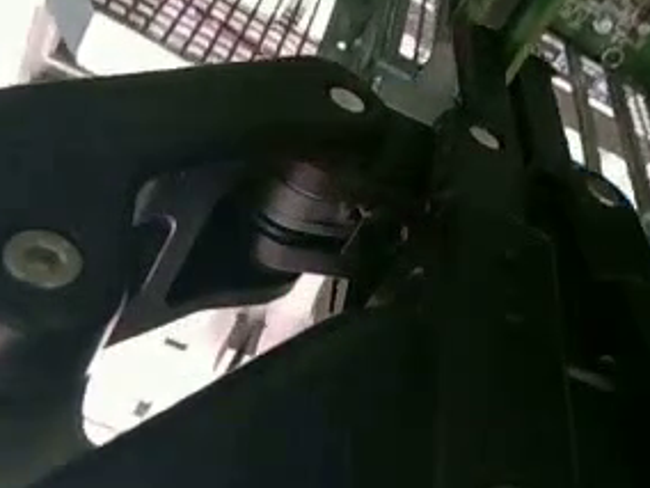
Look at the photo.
Input: How far from the camera would you say the spot at pixel <248, 177> is in cm?
Output: 11.1
Input: Distance of the spot at pixel <124, 287> from the lens in cm?
Output: 8.0
Input: Check whether the distance from the camera to the spot at pixel <545, 191> is below 20 centimeters.
Output: yes
Input: Need to know the nearer one: the spot at pixel <218, 230> or the spot at pixel <472, 479>.
Output: spot at pixel <472, 479>
Input: How far does the spot at pixel <342, 360> lie from the point of view of this shot in cm?
Output: 8.4
